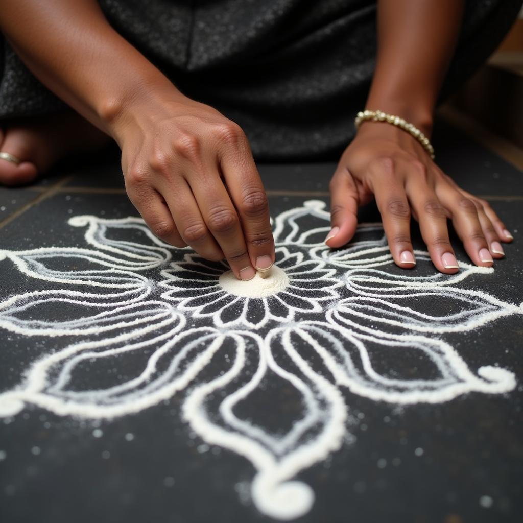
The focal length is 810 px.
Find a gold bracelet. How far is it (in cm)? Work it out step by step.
Pixel: (397, 124)
Edge pixels: (360, 111), (433, 148)
Apparent size = sqrt((433 - 360)^2 + (148 - 111)^2) = 82 px
Physical size ≈ 6.2 cm
Distance = focal length * physical size / apparent size = 810 * 6.2 / 82 = 61.2 cm
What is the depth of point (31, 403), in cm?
39.6
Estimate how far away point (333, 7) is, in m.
0.687
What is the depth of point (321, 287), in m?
0.498
